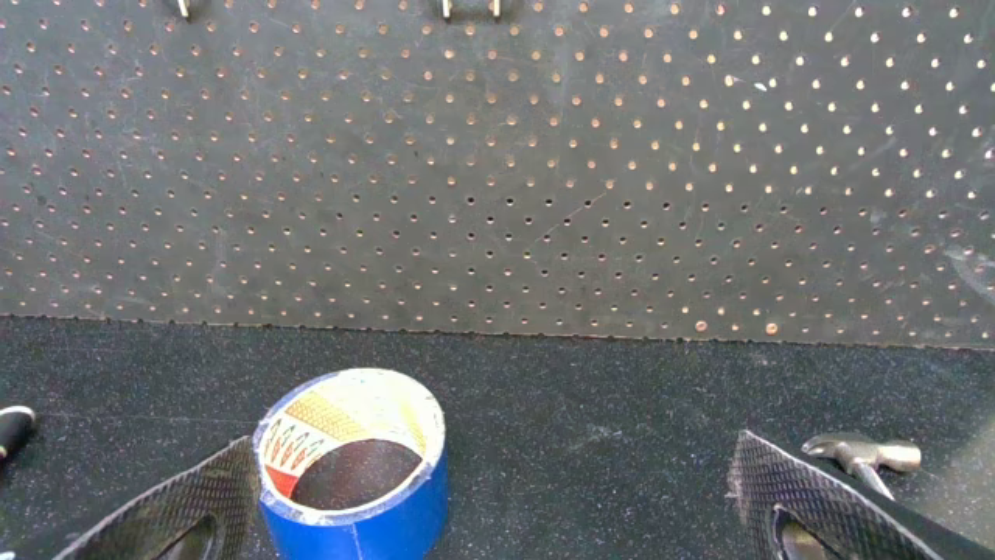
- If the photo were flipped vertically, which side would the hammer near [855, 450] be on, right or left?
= right
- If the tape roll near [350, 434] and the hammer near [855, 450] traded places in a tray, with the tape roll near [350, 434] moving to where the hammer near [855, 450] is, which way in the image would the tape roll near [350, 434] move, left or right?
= right
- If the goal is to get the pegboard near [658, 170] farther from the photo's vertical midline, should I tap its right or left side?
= left
